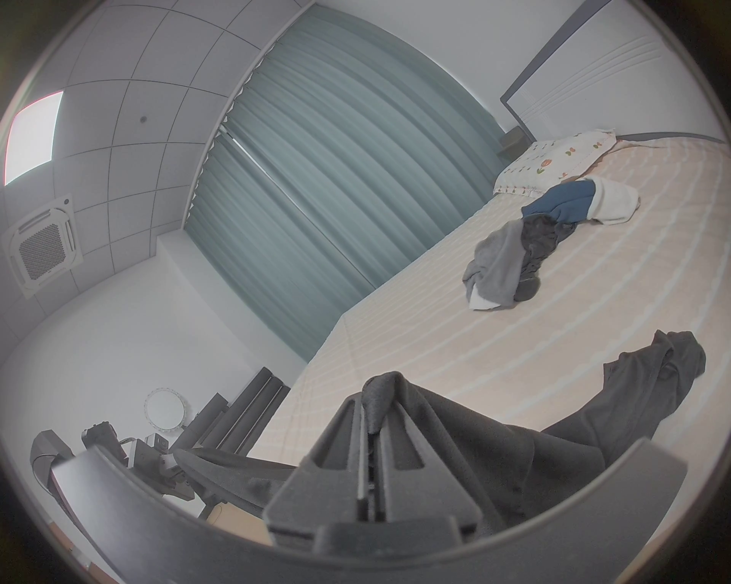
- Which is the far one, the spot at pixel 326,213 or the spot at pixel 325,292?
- The spot at pixel 325,292
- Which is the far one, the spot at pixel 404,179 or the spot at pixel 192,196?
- The spot at pixel 192,196
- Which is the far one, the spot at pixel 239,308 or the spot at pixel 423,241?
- The spot at pixel 239,308
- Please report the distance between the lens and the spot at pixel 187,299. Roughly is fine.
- About 212 centimeters
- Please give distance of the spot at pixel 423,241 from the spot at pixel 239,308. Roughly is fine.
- About 243 centimeters
